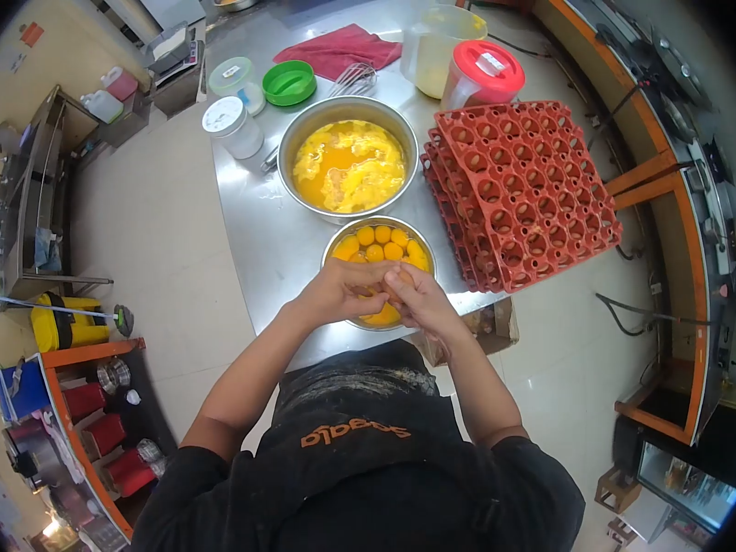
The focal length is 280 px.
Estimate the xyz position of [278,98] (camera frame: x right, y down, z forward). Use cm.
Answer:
(-20.7, -42.0, 55.1)

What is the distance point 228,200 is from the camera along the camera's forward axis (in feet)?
1.836

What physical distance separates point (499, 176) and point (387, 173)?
21.5 centimetres

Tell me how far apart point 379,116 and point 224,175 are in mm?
374

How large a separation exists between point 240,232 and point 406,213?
34.8 cm

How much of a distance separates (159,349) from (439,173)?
2.000 m

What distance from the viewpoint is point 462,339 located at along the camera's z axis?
1.207 ft

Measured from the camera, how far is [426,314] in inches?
14.46

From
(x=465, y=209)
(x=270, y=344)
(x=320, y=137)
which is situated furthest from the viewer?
(x=320, y=137)

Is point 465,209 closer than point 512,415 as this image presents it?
No

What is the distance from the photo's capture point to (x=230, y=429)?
1.046 feet

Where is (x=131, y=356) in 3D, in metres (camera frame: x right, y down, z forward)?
(-1.636, 0.552, 1.389)

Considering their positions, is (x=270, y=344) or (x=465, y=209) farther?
(x=465, y=209)

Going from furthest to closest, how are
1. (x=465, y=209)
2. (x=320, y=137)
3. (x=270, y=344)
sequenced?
(x=320, y=137)
(x=465, y=209)
(x=270, y=344)

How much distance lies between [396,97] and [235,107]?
1.247ft

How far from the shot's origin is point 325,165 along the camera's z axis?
50.3 cm

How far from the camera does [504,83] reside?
34.4cm

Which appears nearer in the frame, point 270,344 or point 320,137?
point 270,344

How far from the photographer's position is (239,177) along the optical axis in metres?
0.560

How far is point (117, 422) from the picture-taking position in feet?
3.984

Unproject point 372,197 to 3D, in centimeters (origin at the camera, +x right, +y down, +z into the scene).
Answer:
(0.9, -14.1, 49.6)

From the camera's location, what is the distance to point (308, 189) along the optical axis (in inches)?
19.57

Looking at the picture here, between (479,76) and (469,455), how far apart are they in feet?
1.702
